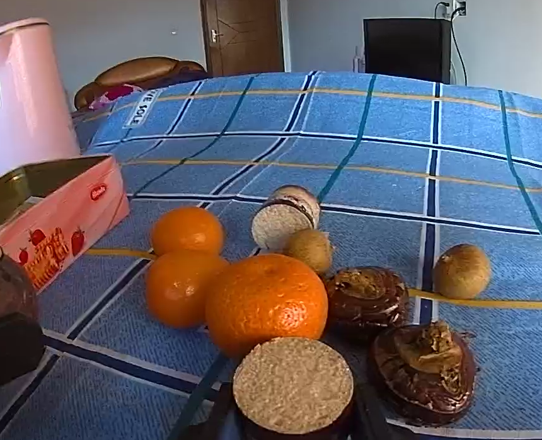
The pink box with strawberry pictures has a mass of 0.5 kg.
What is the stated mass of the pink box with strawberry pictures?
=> 0.5 kg
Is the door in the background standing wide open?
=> No, the door in the background is closed.
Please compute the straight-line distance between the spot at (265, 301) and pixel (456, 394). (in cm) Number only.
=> 7.1
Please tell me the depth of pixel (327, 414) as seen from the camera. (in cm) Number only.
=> 8.9
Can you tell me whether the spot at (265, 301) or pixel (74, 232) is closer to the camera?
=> spot at (265, 301)
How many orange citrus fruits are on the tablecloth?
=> Three citrus fruits
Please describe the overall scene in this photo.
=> A table covered with a blue checked cloth holds several orange citrus fruits, small round tan items and dark, glossy brown objects. A pink box decorated with strawberry pictures stands on the left. A brown door and a dark rectangular object are visible in the background.
